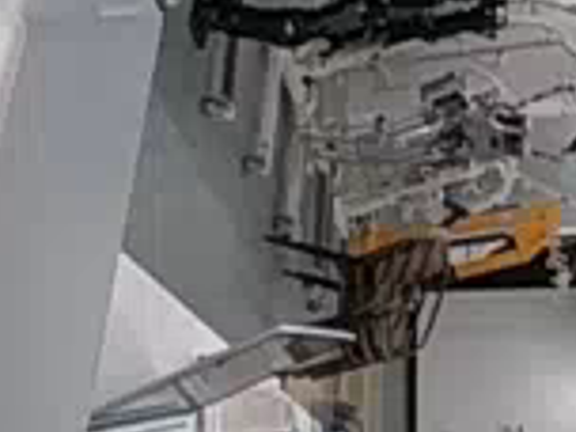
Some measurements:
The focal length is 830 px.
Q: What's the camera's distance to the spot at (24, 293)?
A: 16.9 in.
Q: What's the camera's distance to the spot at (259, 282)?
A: 154.7 in.
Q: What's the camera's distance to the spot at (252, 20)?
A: 121.4 in.
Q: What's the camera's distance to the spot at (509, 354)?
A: 321.9 in.
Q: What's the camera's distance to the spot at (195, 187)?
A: 125.3 in.
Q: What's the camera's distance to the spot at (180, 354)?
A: 40.7 in.
